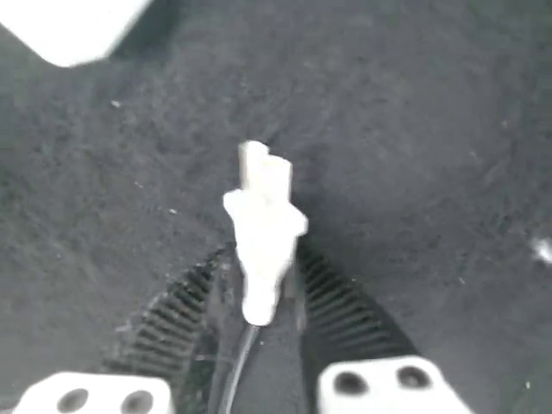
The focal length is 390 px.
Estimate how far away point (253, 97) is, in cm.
9.9
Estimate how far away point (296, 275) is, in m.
0.109
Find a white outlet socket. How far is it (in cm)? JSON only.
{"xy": [73, 26], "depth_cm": 7.8}
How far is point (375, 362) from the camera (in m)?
0.079
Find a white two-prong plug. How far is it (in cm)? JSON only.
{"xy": [263, 226], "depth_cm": 10.9}
